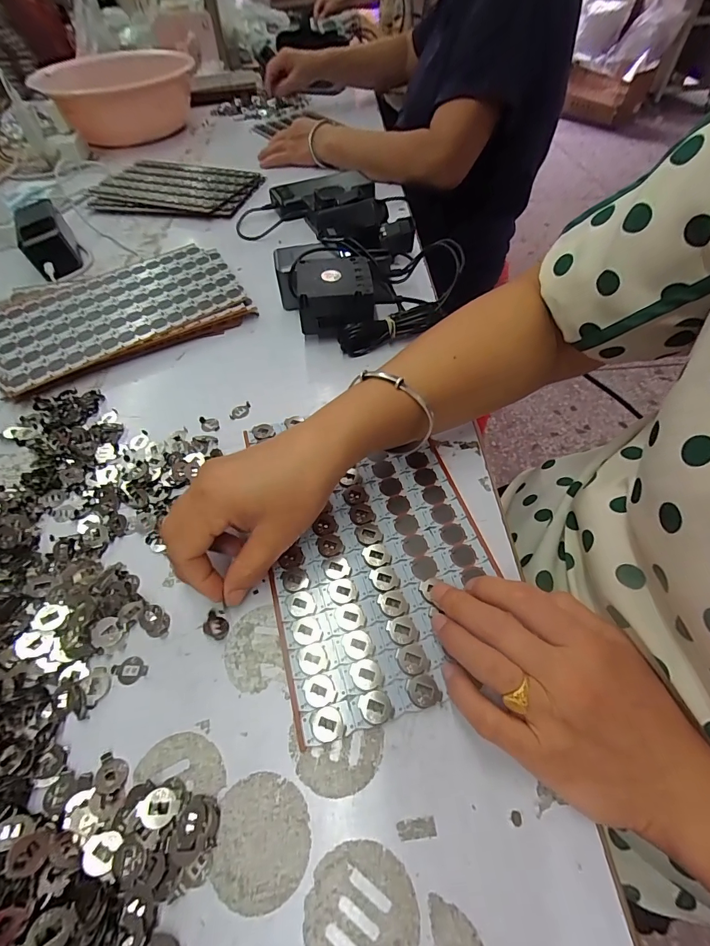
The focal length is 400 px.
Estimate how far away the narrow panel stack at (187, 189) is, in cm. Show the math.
Opposite edges: (94, 186), (253, 194)
Physical size ≈ 27.7 cm
Apparent size = √((253 − 94)² + (194 − 186)²) = 159 px
Distance = focal length × physical size ÷ apparent size = 400 × 27.7 ÷ 159 = 69.7 cm
